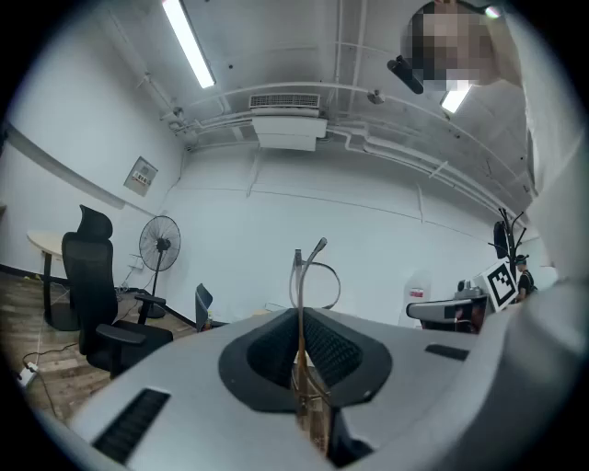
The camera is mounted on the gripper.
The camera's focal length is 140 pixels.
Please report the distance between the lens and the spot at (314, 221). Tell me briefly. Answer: The camera is 1.74 meters from the spot at (314, 221).
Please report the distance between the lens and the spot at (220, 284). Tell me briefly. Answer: The camera is 1.59 meters from the spot at (220, 284).
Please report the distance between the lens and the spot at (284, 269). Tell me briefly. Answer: The camera is 1.60 meters from the spot at (284, 269).
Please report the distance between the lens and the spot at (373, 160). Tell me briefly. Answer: The camera is 1.96 meters from the spot at (373, 160).
